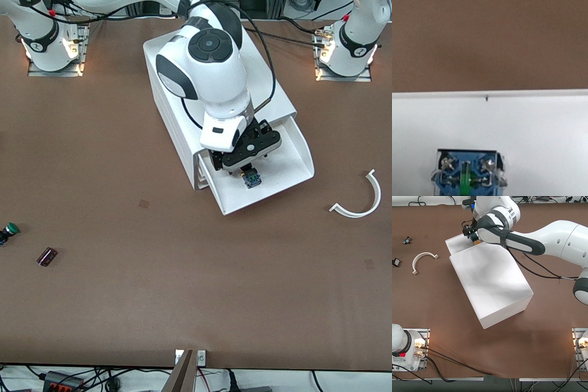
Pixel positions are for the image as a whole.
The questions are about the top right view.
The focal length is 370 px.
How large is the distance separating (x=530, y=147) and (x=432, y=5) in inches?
12.41

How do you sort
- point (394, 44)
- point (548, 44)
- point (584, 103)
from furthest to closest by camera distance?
1. point (394, 44)
2. point (548, 44)
3. point (584, 103)

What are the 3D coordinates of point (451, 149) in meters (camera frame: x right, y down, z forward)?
(-0.024, 0.032, 0.226)

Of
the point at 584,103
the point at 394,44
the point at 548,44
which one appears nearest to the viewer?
the point at 584,103

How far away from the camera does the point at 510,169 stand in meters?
0.22

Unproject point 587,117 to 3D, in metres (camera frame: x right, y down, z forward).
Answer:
(0.056, 0.012, 0.210)

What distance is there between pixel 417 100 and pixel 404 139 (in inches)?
1.03

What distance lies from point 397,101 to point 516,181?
9.3cm

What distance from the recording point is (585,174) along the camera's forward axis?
0.21m

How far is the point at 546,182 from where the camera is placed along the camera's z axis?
211 mm

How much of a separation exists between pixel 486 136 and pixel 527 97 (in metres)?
0.04

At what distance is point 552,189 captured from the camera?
0.687 ft

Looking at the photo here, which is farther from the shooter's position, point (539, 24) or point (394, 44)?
point (394, 44)

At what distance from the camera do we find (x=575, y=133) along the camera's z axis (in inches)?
8.29

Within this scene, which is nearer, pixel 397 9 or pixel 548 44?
pixel 548 44

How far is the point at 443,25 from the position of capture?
1.535 ft

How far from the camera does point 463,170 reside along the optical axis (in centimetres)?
19.7

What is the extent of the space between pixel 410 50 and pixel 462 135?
27.1cm

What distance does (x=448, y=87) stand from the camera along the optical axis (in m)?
0.45

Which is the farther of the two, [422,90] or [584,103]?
[422,90]

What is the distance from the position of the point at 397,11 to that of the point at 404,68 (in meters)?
0.08

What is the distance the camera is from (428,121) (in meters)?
0.23

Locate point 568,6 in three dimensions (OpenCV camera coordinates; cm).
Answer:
(9.4, -10.9, 44.4)
